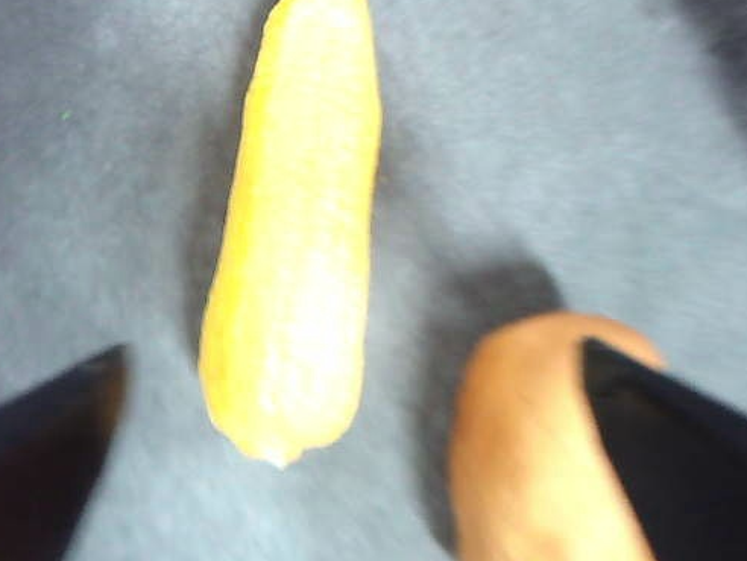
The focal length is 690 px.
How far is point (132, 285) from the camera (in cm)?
20.4
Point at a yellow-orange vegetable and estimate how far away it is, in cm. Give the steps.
Location: (295, 224)
Opposite edges: (226, 214), (370, 224)
Size in the image = √((370 - 226)² + (224 - 214)²) = 144 px
Actual size ≈ 3.9 cm
Distance = focal length × actual size / size in the image = 690 × 3.9 / 144 = 18.7 cm
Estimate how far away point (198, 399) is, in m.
0.205
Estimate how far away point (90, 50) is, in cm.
20.7
